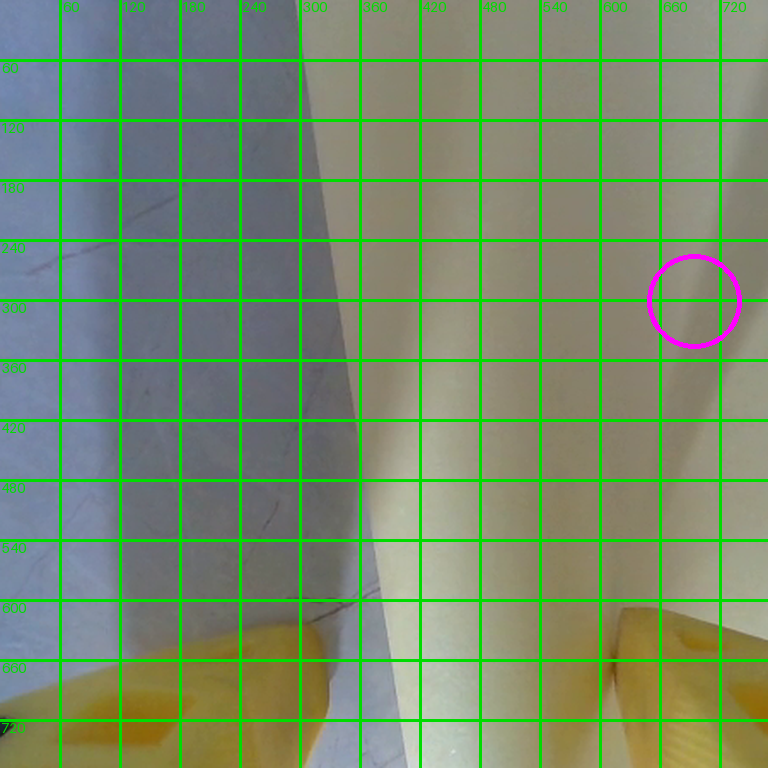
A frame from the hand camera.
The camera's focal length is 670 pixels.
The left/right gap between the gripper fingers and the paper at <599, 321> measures 19 millimetres to the right.
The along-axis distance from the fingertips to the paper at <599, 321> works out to 17 millimetres.
